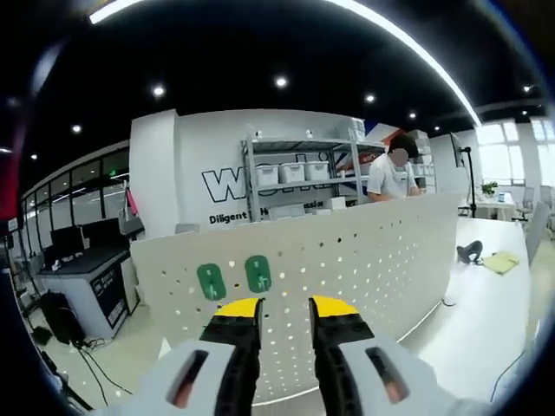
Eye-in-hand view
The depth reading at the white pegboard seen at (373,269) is 0.24 metres.
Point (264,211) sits 2.65 metres from the camera.
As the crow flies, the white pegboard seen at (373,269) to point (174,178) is 2.37 metres.
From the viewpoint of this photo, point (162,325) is 0.16 metres away.
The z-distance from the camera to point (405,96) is 2.51 metres.
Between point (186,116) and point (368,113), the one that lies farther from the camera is point (368,113).
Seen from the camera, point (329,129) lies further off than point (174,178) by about 0.97 metres.
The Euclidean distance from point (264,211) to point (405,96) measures 3.60 metres.
